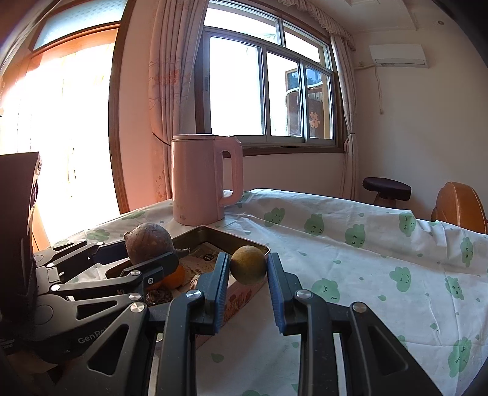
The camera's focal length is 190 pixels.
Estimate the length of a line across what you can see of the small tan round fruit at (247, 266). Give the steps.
Real size ≈ 2.7 cm
Edges: (247, 285), (249, 245)
Size in pixels = √((249 - 247)² + (285 - 245)²) = 40 px
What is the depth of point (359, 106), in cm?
188.5
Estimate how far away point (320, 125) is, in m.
1.898
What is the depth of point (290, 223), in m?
0.410
